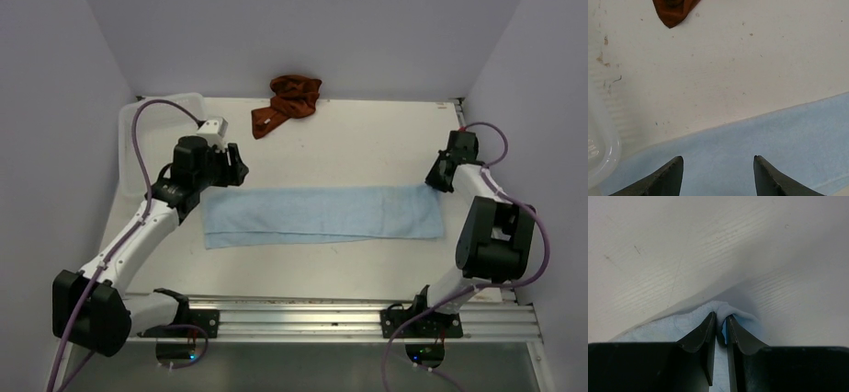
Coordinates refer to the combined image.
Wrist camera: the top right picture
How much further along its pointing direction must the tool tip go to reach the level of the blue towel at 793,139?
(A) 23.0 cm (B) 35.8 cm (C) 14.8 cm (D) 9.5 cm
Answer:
(C)
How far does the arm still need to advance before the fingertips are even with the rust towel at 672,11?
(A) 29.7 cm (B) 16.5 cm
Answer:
(A)
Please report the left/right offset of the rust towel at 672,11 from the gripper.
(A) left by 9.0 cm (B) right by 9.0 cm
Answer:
(A)
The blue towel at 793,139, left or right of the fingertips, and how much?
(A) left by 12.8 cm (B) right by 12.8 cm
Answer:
(B)
